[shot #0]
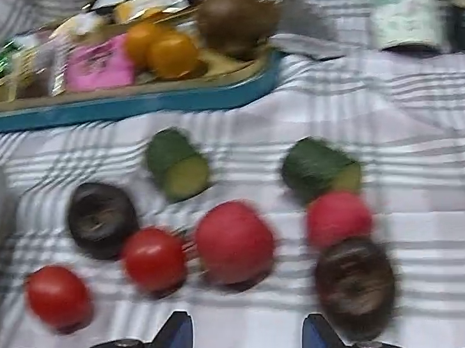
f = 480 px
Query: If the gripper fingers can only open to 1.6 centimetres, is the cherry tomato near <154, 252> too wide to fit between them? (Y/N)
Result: Y.
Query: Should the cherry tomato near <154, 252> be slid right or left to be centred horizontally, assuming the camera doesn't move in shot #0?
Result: Right.
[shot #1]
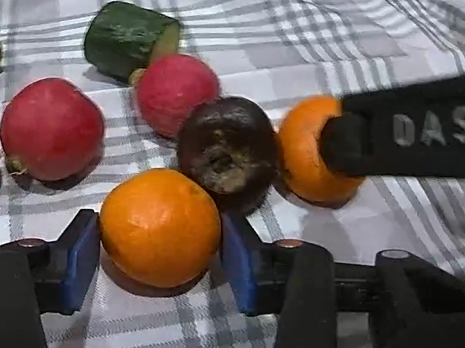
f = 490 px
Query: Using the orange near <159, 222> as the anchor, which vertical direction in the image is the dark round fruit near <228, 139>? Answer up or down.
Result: Up.
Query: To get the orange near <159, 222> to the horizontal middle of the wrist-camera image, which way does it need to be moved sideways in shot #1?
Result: Right.
